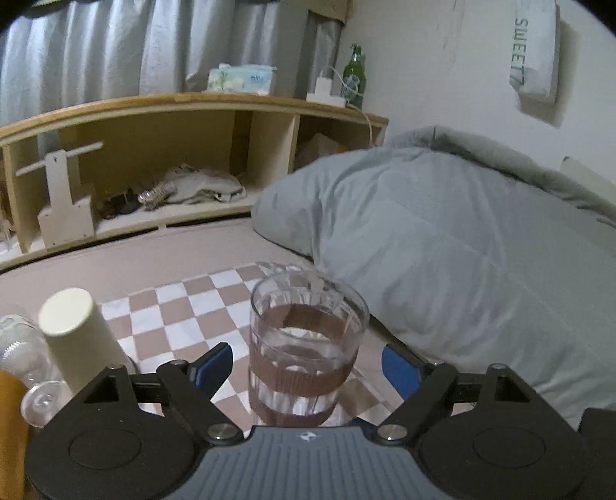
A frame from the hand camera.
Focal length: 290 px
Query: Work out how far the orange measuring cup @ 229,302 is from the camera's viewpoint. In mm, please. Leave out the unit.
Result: no orange measuring cup in this image
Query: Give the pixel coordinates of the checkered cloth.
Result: 185,327
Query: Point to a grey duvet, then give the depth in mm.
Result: 462,250, 381 millimetres
